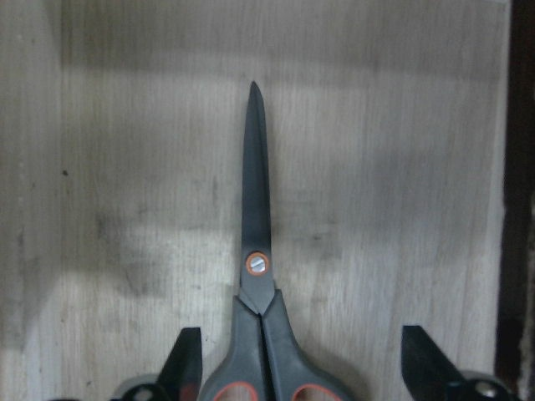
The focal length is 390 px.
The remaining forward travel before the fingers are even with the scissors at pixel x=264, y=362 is 2.1 centimeters.
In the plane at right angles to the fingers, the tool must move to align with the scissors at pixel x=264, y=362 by 1.5 centimeters to the left and 2.1 centimeters down.
